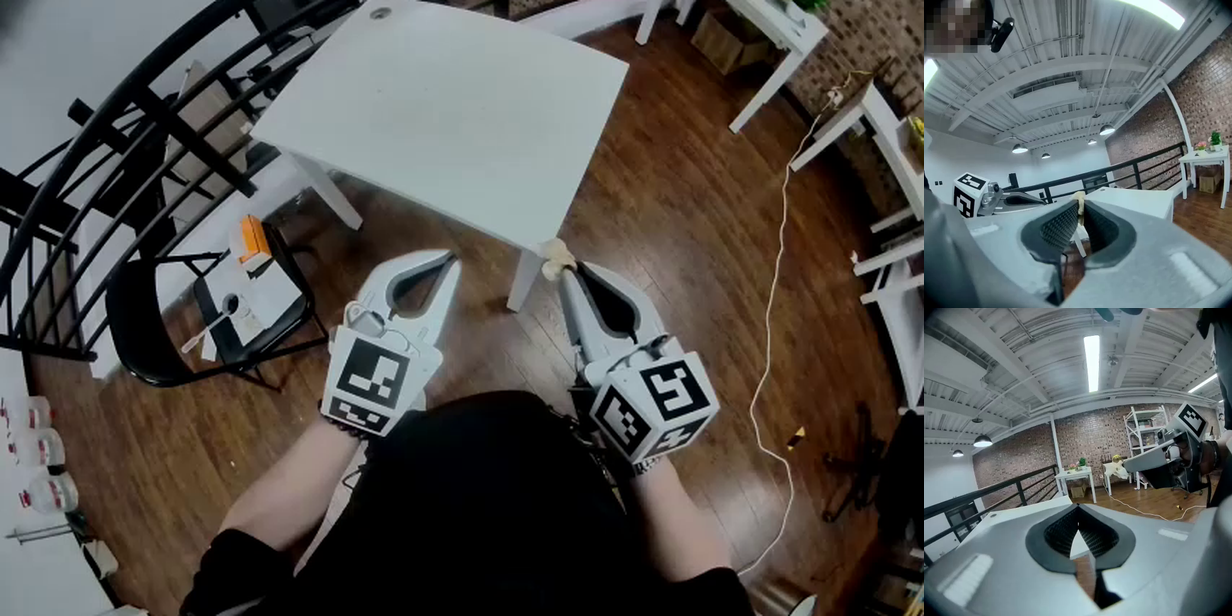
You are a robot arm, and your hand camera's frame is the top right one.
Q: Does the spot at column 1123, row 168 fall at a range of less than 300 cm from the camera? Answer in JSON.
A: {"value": false}
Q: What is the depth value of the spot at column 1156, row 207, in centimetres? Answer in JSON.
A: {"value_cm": 37.4}
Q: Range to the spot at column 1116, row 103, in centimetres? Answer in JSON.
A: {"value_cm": 307.7}
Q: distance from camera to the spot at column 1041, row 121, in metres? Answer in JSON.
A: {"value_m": 3.000}
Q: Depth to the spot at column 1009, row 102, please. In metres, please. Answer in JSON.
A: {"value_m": 1.832}
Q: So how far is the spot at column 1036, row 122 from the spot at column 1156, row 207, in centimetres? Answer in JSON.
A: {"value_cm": 353.7}
